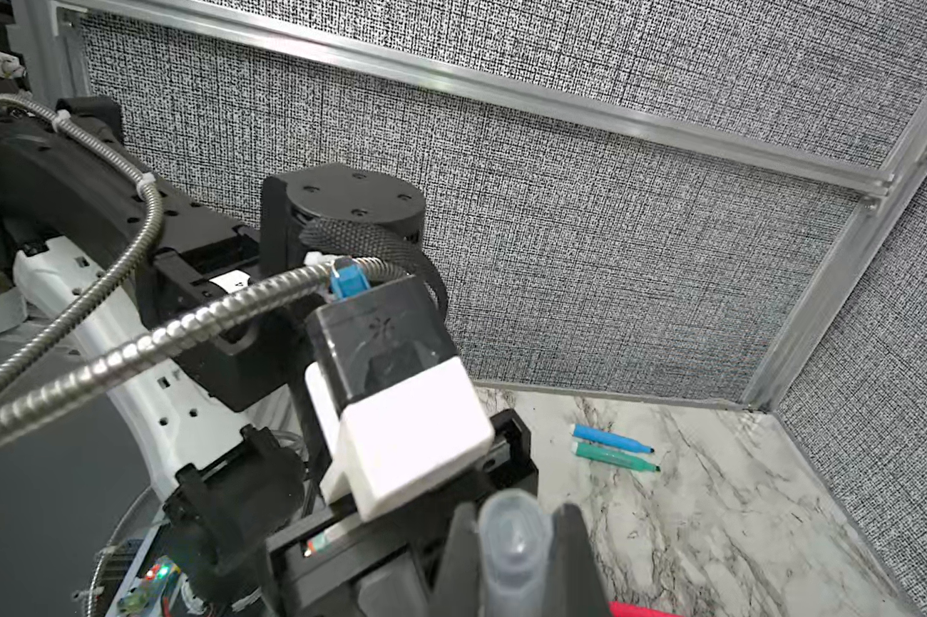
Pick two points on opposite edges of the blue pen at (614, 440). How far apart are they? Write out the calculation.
True span ≈ 11.9 cm
Edge pixels: (570, 428), (652, 451)
Span in pixels = √((652 − 570)² + (451 − 428)²) = 85 px
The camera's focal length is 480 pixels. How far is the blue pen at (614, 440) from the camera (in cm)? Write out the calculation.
Depth = focal length × true span / span in pixels = 480 × 11.9 / 85 = 67.2 cm
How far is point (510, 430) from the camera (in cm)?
19.2
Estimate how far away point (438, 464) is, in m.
0.111
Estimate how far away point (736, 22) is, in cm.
58.5
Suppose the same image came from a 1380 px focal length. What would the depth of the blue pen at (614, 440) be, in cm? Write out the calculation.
Depth = focal length × true span / span in pixels = 1380 × 11.9 / 85 = 193.2 cm
